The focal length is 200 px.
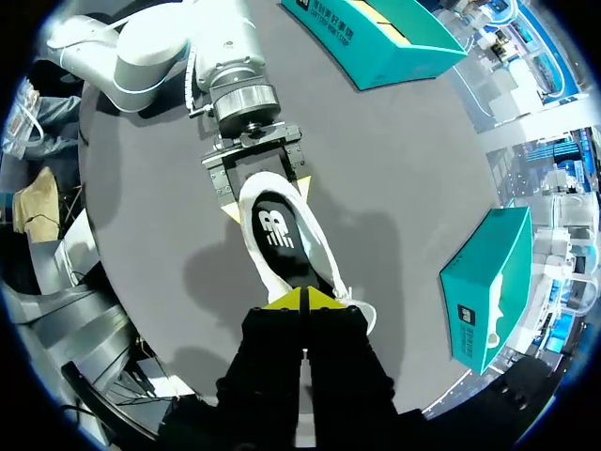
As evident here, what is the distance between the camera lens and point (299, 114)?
0.301 metres

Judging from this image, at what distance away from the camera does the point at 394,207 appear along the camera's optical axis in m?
0.328

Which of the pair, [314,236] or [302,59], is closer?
[314,236]

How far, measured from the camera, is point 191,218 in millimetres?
273

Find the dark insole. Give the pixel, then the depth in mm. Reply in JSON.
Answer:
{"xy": [274, 234], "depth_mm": 253}

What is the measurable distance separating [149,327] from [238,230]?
0.278 metres

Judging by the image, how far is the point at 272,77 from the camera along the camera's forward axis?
0.294 m

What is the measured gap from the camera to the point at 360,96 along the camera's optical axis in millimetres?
320

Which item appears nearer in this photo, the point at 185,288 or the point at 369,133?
the point at 185,288

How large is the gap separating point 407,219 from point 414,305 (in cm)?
18.4

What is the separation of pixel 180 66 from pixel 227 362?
59.1 cm

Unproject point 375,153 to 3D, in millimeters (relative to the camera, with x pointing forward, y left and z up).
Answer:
(322, -123, 111)

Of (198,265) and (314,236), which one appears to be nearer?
(314,236)

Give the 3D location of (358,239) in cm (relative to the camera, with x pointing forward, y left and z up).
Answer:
(31.6, -8.7, -3.6)

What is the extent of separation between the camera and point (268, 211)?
250 millimetres

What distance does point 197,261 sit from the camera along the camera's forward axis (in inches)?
10.77

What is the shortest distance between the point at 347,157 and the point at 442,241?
27.1 cm

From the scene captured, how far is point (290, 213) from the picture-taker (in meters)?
0.257
